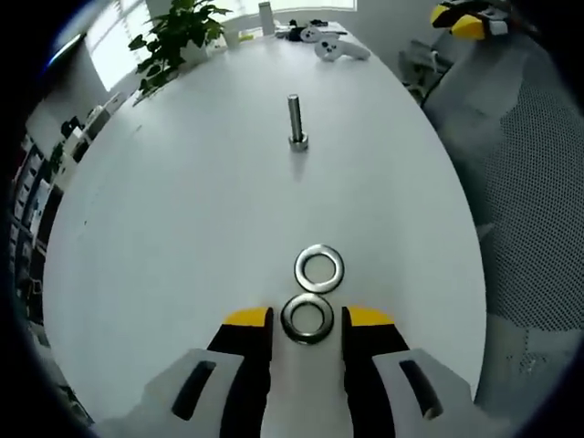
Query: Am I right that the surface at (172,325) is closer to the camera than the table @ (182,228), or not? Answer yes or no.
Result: yes
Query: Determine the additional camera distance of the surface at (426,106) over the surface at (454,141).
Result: 34mm
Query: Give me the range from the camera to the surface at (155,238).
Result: 156mm
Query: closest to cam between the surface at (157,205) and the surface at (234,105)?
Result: the surface at (157,205)
